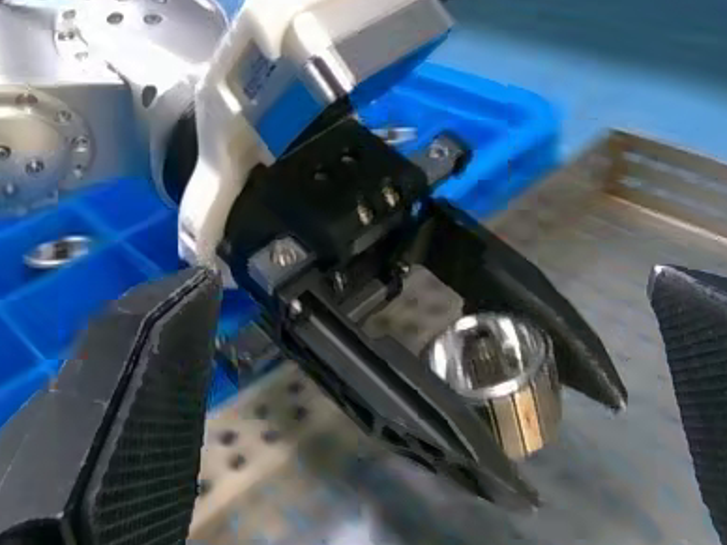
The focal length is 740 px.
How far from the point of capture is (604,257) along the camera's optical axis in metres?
0.329

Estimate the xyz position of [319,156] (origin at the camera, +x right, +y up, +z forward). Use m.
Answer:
(-0.013, 0.034, 0.215)

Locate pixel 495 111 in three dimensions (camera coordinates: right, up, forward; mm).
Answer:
(66, 80, 362)

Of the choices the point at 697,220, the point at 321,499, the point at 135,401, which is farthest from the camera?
the point at 697,220

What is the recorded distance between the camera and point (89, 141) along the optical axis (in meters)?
0.234

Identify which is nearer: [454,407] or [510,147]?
[454,407]

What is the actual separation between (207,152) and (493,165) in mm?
144

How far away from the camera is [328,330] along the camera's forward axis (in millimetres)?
194

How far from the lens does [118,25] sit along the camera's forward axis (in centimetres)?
23.8

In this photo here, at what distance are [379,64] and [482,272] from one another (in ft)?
0.272

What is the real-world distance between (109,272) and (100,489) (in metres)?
0.279

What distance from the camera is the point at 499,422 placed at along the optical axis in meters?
0.193

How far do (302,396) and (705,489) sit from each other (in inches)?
7.90

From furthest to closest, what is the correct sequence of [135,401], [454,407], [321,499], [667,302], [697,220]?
[697,220]
[321,499]
[454,407]
[667,302]
[135,401]

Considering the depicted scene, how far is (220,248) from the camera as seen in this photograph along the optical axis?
0.217 metres

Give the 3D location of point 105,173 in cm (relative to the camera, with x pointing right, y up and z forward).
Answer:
(-8.8, 3.4, 24.7)

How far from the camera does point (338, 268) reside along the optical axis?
20.2 centimetres

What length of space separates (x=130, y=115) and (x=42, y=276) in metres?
0.131

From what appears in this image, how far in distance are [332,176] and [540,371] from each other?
3.08 inches

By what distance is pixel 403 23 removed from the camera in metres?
0.160

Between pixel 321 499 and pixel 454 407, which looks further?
pixel 321 499

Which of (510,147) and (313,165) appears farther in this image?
(510,147)

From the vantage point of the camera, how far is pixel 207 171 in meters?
0.207
